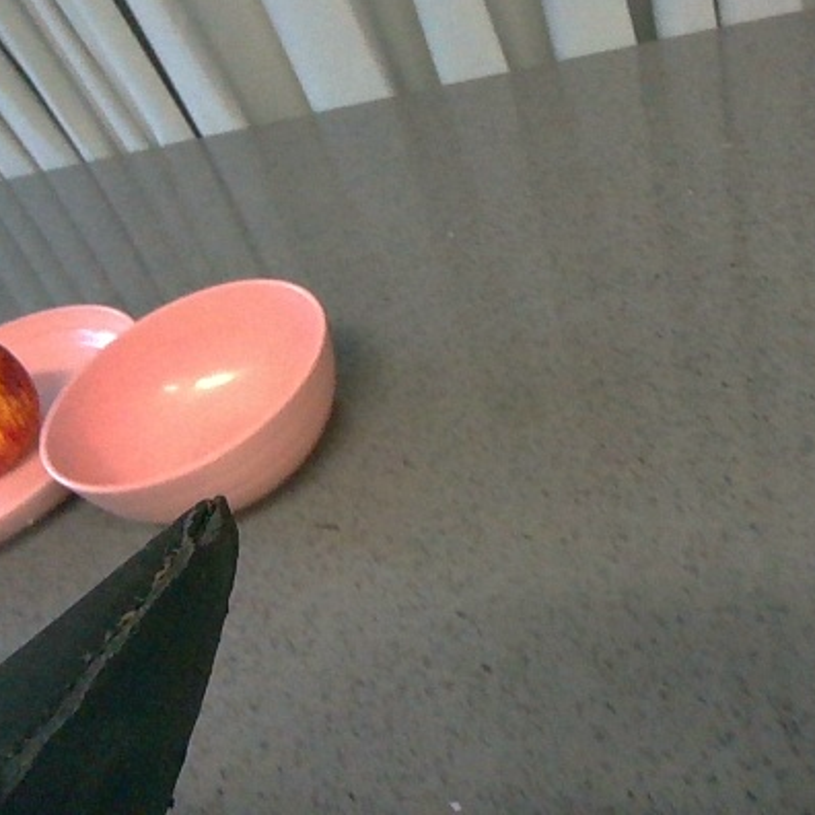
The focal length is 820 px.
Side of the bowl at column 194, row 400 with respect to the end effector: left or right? left
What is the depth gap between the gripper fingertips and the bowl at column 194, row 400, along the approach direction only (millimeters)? 268
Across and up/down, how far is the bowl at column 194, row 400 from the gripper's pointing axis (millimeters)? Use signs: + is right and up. [-153, -171]
